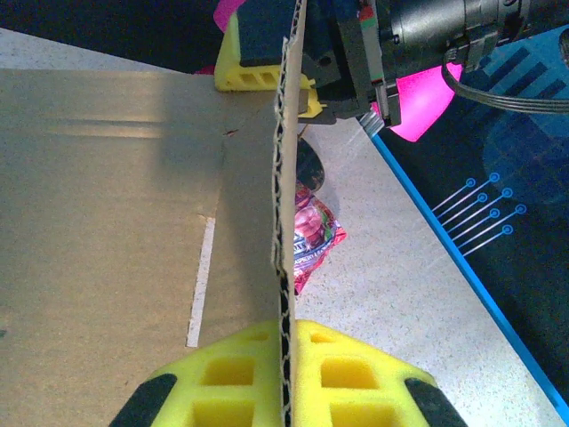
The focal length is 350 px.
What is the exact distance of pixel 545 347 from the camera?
23.14 inches

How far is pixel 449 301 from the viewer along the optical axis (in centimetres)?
54.7

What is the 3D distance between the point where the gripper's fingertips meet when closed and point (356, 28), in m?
0.124

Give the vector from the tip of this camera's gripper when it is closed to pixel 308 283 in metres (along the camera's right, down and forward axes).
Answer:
(0.027, 0.048, 0.312)

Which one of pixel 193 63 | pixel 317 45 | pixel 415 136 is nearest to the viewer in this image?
pixel 317 45

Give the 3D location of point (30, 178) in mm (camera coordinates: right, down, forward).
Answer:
(-146, -20, 198)

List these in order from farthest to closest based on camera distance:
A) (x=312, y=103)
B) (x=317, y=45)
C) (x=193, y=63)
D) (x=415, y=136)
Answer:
(x=193, y=63)
(x=415, y=136)
(x=312, y=103)
(x=317, y=45)

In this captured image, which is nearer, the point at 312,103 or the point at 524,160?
the point at 312,103

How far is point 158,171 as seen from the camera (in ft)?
0.658

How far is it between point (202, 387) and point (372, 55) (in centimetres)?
15.2

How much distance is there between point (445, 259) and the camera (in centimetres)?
62.4

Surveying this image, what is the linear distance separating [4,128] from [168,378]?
0.702ft

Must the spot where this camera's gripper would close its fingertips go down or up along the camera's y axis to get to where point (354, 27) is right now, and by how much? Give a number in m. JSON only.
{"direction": "up", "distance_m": 0.110}

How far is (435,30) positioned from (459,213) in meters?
0.610

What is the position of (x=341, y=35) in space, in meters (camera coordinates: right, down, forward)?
(0.024, -0.074, 0.144)

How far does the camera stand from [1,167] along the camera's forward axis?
0.197m

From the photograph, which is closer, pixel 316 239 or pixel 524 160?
pixel 316 239

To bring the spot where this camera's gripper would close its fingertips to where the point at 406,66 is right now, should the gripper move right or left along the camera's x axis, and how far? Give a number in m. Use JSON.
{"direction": "right", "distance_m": 0.061}

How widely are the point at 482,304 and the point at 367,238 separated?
259 mm

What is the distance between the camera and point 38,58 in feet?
1.275

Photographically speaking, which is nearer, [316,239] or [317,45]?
[317,45]

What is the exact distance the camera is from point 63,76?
20.3 centimetres

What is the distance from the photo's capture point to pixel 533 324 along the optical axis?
0.600 m

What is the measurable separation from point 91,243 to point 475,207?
0.677 meters

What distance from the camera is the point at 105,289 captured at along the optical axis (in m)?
0.191

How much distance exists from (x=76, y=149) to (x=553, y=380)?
762mm

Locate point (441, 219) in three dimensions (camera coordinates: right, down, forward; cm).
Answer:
(32.8, 1.3, 72.0)
